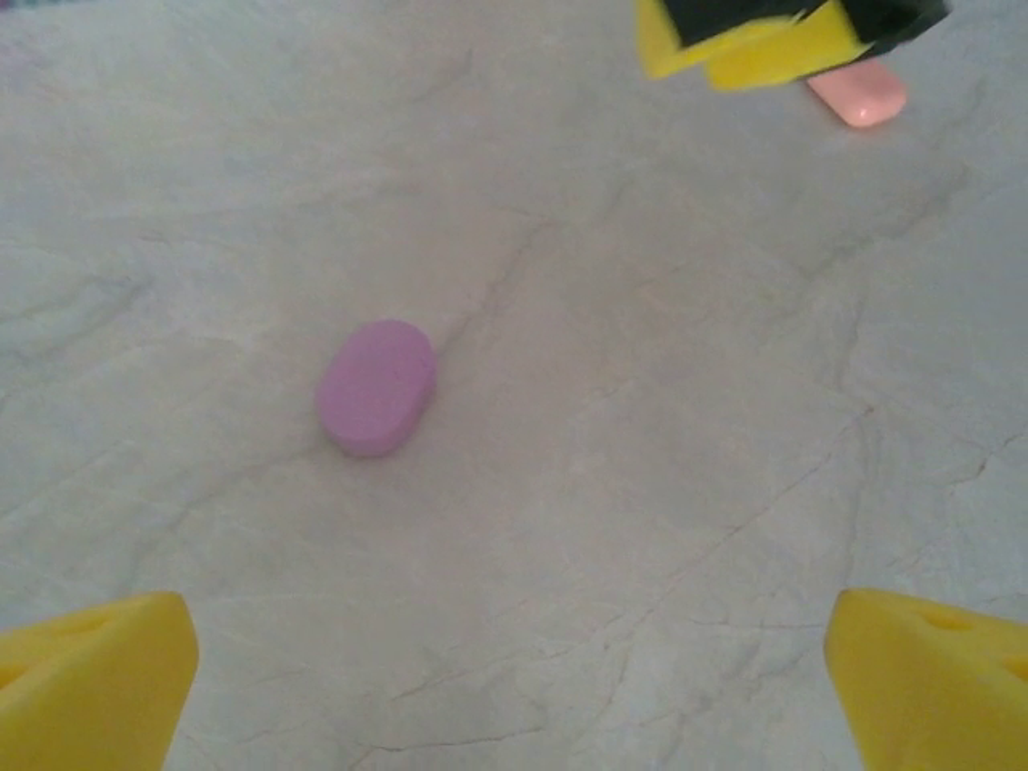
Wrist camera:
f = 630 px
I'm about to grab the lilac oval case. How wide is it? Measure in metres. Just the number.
0.042
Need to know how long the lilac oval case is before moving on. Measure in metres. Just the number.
0.060
